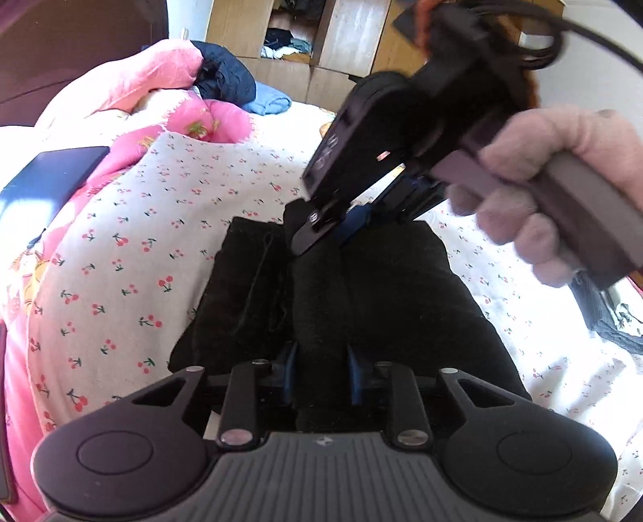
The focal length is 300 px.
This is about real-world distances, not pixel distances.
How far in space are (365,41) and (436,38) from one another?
7.254 feet

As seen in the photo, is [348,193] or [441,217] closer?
[348,193]

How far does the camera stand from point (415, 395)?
77mm

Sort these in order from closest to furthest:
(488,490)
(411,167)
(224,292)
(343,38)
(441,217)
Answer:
(488,490), (411,167), (224,292), (441,217), (343,38)

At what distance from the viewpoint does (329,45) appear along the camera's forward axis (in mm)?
1648

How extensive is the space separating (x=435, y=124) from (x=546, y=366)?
0.283 m

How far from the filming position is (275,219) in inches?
12.92

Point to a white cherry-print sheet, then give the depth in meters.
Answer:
[161, 209], 0.270 meters

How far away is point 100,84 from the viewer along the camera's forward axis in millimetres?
341

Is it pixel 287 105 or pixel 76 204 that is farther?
pixel 287 105

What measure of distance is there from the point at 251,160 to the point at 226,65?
456 millimetres

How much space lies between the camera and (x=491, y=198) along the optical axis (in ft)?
0.390

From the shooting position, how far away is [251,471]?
0.159 ft

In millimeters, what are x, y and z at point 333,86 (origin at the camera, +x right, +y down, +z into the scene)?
(80, -1397, 1863)

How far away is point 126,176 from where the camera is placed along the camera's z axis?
30.7 centimetres

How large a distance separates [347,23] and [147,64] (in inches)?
71.49

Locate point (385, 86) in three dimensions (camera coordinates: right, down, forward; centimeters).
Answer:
(2.7, -8.2, 10.7)

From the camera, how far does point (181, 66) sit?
558 millimetres
